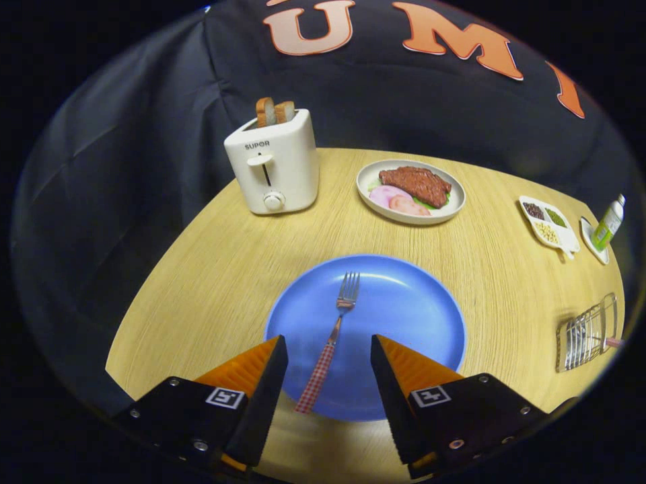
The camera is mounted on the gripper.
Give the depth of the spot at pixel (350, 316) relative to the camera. 0.225 metres
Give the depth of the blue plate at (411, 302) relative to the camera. 0.224 metres
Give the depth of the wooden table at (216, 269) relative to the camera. 0.307 metres
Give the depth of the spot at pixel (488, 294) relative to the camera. 0.221 metres
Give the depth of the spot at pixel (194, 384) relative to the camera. 0.064 metres
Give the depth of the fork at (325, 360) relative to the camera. 0.166 metres
